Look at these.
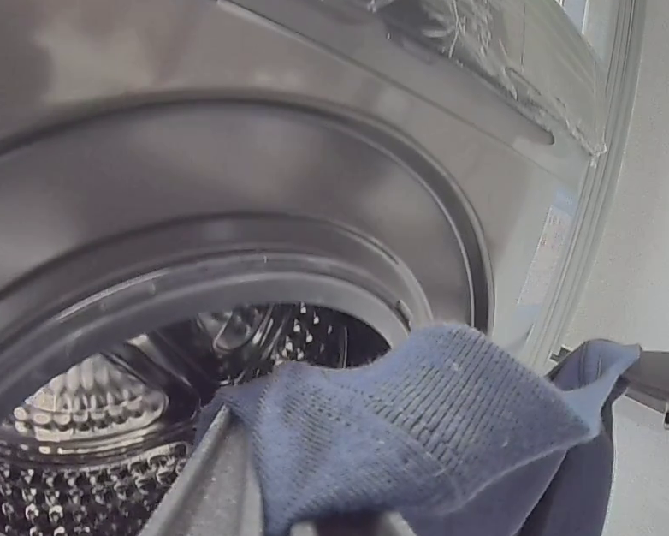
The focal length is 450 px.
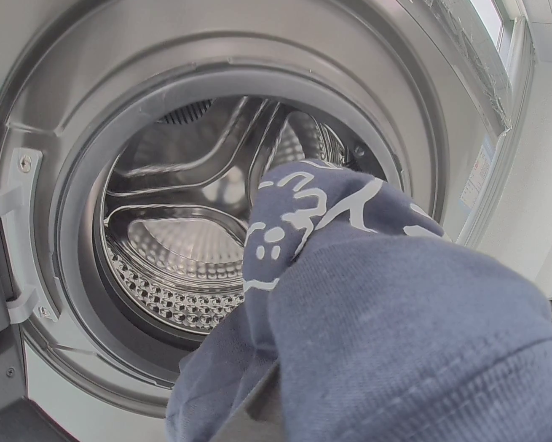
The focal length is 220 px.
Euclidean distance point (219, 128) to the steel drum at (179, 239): 235mm
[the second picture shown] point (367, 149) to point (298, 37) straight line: 101mm
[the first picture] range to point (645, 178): 2033mm
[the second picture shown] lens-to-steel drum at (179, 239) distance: 447mm
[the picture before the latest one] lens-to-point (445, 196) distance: 258mm
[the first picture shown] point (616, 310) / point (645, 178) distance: 676mm
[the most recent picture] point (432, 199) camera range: 216mm
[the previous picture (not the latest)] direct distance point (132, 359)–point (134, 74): 449mm
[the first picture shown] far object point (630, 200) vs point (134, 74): point (630, 200)
